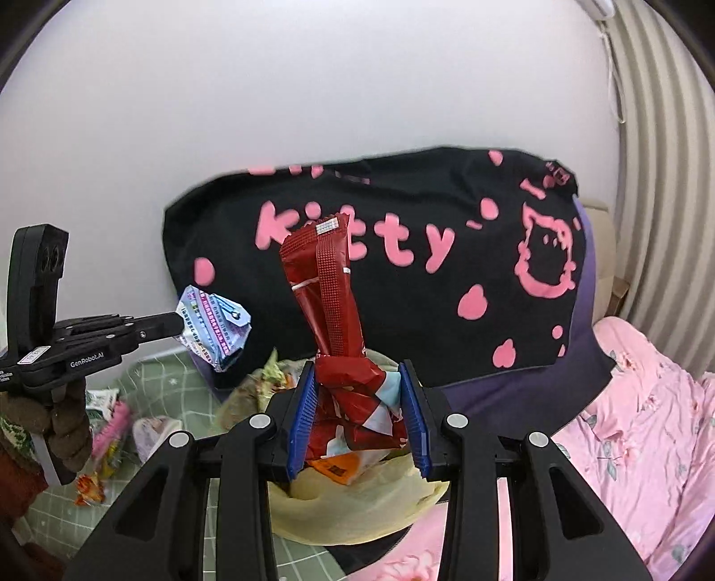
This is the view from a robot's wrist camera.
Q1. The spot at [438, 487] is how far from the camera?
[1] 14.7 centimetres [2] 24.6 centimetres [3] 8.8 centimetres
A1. 2

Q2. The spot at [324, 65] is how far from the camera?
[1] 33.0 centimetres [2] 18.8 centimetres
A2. 1

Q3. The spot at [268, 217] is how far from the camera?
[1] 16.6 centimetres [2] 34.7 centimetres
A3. 2

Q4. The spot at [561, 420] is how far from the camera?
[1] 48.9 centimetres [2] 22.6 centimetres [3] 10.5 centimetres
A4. 1

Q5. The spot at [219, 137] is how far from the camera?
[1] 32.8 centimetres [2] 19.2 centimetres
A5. 1

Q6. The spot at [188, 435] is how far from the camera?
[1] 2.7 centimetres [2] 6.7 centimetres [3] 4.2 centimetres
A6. 2

